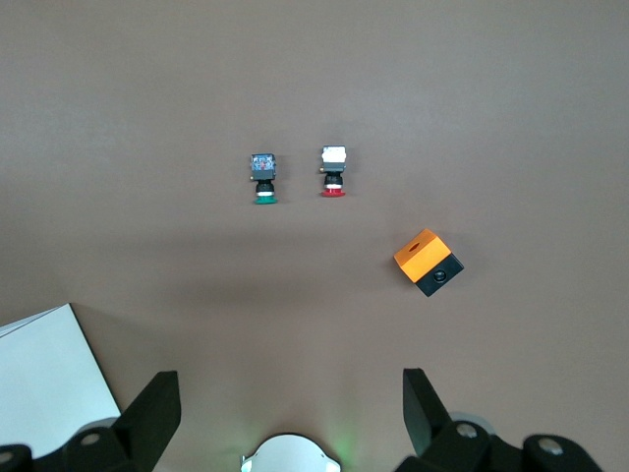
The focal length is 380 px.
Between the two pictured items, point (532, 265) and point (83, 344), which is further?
point (83, 344)

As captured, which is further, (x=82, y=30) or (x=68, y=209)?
(x=68, y=209)

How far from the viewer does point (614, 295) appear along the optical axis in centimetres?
63.8

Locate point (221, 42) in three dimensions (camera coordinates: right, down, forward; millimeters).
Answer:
(-149, -305, 592)

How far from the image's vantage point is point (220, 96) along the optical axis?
0.608 m

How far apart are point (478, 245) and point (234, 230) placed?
41.1 cm

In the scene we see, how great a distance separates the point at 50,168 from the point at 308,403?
0.617m

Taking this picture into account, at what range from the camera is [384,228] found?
0.636m

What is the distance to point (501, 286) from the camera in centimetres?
64.5

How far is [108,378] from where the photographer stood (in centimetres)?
71.6

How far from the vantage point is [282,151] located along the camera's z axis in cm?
62.0

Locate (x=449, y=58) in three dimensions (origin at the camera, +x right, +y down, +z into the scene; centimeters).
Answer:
(20.4, -27.4, 57.9)

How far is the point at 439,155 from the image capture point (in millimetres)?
608

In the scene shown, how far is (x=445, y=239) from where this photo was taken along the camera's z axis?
634 mm

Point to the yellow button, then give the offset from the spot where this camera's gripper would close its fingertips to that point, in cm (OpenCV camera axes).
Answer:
(427,262), offset (17.4, -2.3, 39.9)

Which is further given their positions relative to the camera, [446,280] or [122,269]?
[122,269]

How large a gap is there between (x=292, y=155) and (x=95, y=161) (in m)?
0.335

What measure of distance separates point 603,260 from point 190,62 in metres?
0.749
